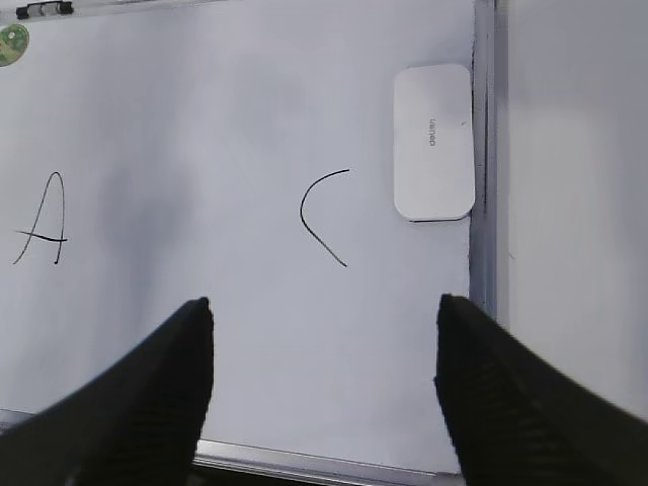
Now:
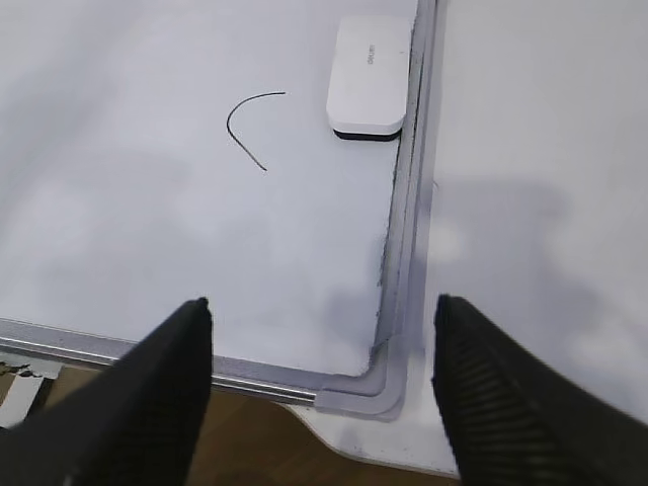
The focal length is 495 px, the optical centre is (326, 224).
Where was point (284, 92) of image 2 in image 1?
[348, 169]
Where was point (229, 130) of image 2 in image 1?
[302, 219]
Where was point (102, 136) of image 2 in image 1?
[195, 241]
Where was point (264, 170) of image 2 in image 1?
[343, 265]
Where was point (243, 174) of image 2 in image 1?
[326, 271]
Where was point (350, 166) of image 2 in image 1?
[425, 253]
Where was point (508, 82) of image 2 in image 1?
[583, 124]
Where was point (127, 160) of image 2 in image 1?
[222, 265]
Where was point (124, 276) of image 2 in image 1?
[246, 384]
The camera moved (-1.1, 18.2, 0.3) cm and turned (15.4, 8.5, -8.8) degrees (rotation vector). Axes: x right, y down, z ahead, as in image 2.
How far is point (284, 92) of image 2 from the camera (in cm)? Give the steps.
Same point in image 1: (348, 169)
Lens distortion: small
Without the rotation = (348, 169) rotated by (-15.4, -8.5, 8.8) degrees = (272, 301)
Shift in y = 301 - 92 = 209 px
Pixels from centre = 301 - 224 = 77 px
Depth = (focal length × move down - pixels from centre × move ahead) / shift = (495 × 18.2 - 77 × 0.3) / 209 = (9009 - 23.1) / 209 = 8985.9 / 209 = 43.0 cm
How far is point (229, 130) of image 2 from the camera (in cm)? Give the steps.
Same point in image 1: (302, 219)
Lens distortion: small
Without the rotation = (302, 219) rotated by (-15.4, -8.5, 8.8) degrees = (216, 346)
Shift in y = 346 - 130 = 216 px
Pixels from centre = 346 - 224 = 122 px
Depth = (focal length × move down - pixels from centre × move ahead) / shift = (495 × 18.2 - 122 × 0.3) / 216 = (9009 - 36.6) / 216 = 8972.4 / 216 = 41.5 cm
